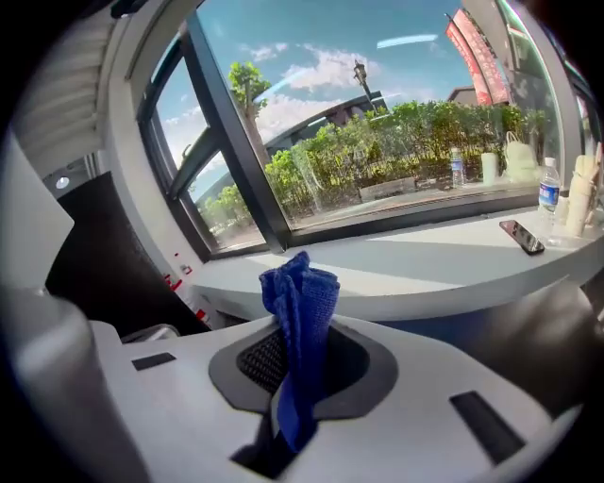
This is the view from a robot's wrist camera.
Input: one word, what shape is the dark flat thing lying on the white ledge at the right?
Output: Rectangular
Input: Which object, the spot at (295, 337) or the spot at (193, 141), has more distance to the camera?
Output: the spot at (193, 141)
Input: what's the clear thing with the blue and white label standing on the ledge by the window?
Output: a plastic water bottle
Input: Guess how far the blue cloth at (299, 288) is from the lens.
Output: 82 mm
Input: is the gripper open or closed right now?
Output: It looks closed, pinching what it's holding.
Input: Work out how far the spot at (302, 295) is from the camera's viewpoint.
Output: 80 mm
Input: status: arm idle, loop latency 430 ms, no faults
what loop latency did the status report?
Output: 430 ms
